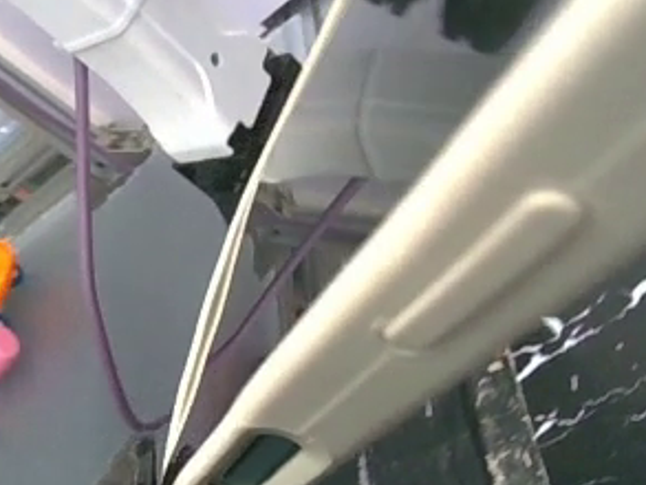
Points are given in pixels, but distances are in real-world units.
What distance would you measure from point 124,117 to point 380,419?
2.728ft

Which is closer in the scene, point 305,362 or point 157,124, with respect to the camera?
point 305,362

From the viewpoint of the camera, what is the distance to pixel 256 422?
0.246 feet

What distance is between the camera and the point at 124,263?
76.1cm

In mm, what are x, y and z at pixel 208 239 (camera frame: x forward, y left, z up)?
(691, 92, 2)

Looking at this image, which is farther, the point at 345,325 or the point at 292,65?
the point at 292,65

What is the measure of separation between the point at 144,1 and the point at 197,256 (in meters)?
0.310

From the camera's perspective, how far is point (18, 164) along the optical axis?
99.2 centimetres

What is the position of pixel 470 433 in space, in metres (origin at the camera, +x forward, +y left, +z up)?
(0.453, -0.076, -0.099)

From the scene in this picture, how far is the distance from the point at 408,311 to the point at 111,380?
2.009ft

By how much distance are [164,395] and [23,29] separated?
36.0 cm

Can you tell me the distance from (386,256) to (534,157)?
12mm

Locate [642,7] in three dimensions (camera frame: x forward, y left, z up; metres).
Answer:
(0.039, -0.013, 0.010)

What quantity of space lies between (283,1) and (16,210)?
0.418 meters

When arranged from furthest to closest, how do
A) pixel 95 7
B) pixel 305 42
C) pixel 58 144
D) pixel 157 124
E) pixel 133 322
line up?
pixel 58 144 > pixel 305 42 > pixel 133 322 > pixel 157 124 > pixel 95 7

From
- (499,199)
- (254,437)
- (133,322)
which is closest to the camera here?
(499,199)

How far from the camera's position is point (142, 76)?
0.423 meters

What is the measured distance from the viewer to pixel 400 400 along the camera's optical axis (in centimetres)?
6.7

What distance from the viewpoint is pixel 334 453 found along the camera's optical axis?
0.077 meters

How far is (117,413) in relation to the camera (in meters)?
0.645

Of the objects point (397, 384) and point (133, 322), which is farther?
point (133, 322)

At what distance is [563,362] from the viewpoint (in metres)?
0.438

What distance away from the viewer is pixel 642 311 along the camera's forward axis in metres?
0.427
